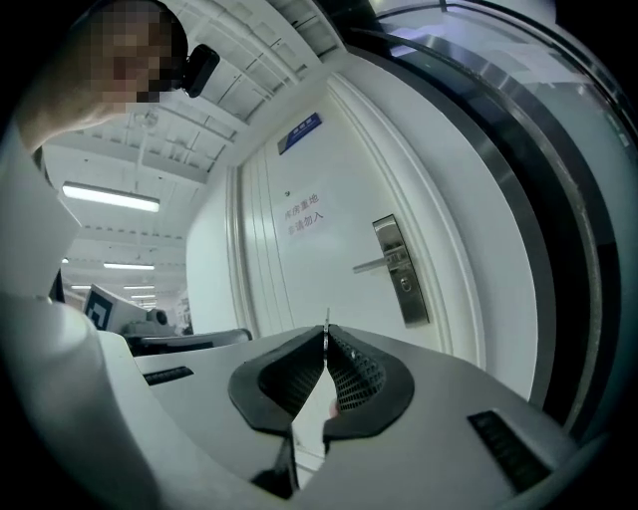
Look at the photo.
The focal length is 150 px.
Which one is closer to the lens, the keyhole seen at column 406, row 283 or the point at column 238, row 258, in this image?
the keyhole seen at column 406, row 283

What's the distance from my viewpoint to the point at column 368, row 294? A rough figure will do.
45cm

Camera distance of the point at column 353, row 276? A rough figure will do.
48cm

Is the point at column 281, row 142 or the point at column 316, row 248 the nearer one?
the point at column 316, row 248

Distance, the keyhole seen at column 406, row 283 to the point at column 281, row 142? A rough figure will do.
93cm

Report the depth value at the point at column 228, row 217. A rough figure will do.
84cm

